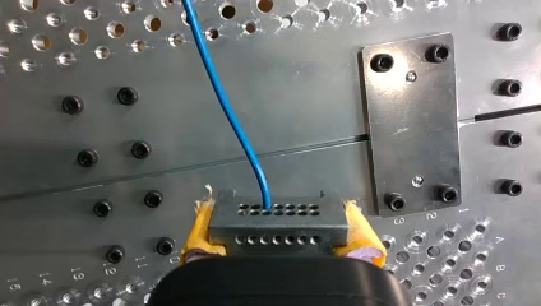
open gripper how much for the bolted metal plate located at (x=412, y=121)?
51 millimetres

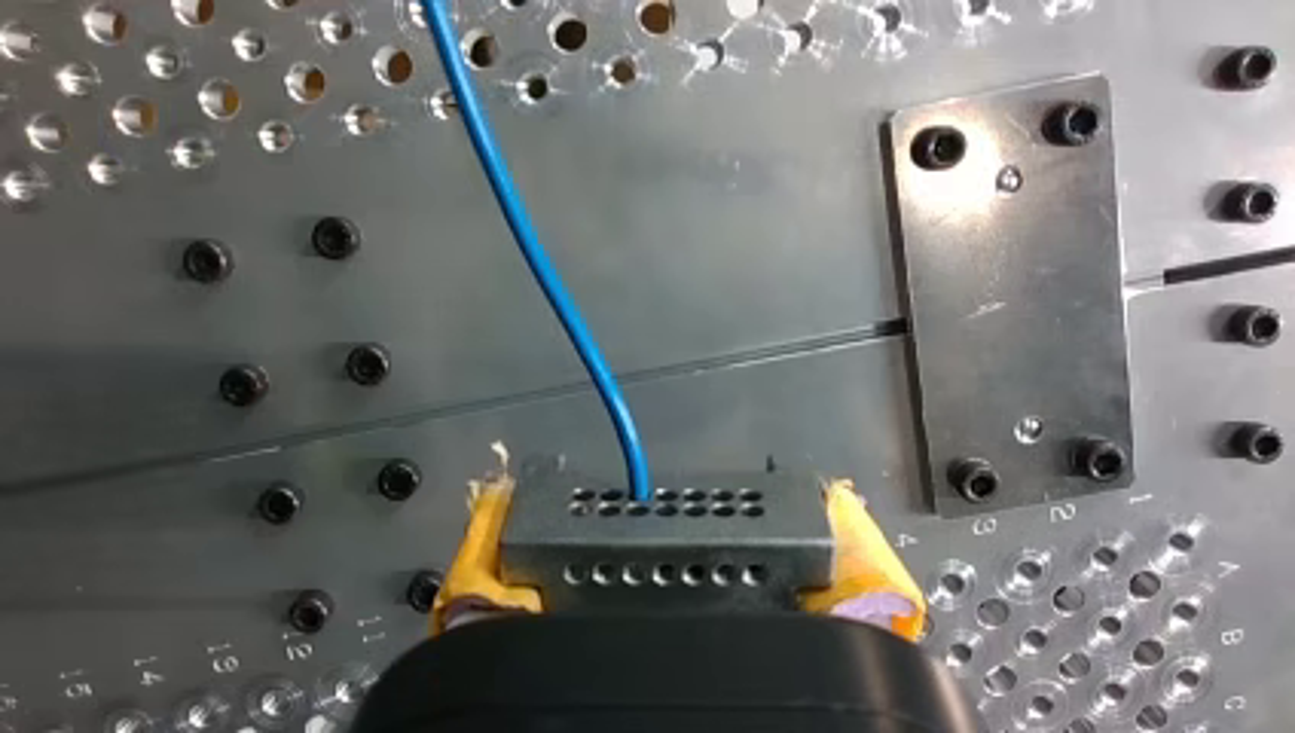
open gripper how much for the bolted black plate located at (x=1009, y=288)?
51 millimetres

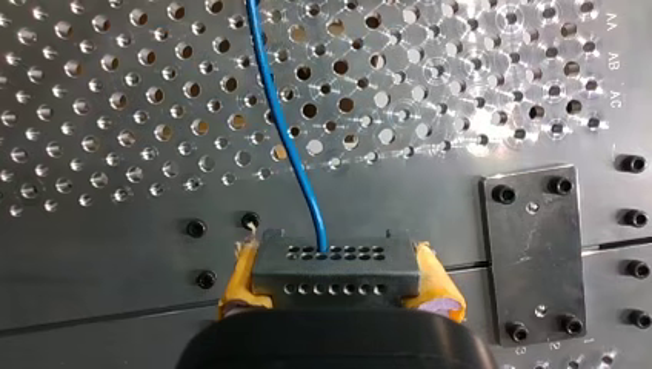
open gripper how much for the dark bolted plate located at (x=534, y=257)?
51 millimetres

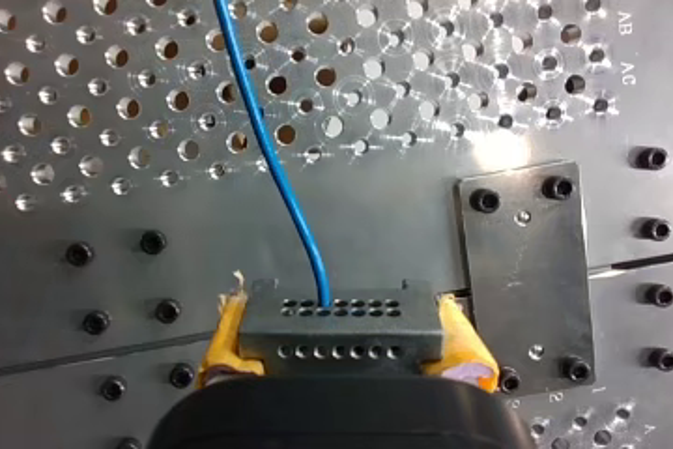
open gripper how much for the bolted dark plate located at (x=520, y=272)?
52 millimetres

